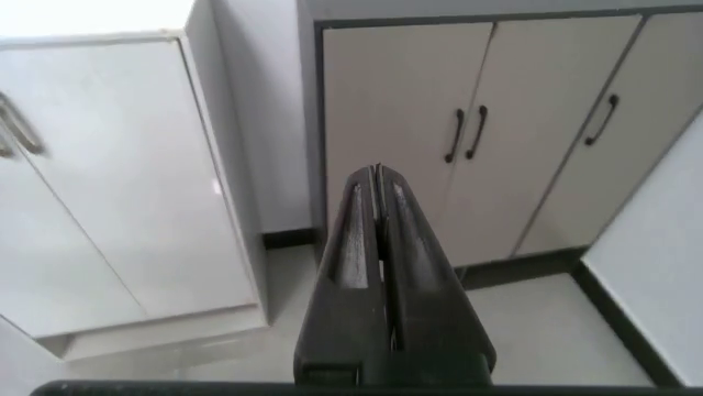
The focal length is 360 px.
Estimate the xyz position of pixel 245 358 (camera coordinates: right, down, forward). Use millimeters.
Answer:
(-280, 448, 990)

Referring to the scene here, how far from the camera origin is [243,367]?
973mm

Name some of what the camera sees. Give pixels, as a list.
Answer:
- dark cabinet [495, 131]
- white cabinet [110, 175]

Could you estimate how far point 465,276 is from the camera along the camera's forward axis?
1169 millimetres

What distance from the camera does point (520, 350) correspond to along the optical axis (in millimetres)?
1041

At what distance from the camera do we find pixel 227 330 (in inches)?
40.62

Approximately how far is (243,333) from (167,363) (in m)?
0.207

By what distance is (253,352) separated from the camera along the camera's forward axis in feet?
3.284

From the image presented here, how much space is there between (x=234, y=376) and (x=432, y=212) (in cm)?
67.2

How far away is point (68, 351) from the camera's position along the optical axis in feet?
3.206

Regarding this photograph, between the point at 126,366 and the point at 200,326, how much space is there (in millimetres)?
202

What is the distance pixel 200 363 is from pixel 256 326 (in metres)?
0.171

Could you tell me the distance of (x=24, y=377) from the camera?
0.934 m

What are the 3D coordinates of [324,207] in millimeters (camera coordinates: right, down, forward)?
(-54, 27, 856)

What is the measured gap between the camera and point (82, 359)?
0.967 m
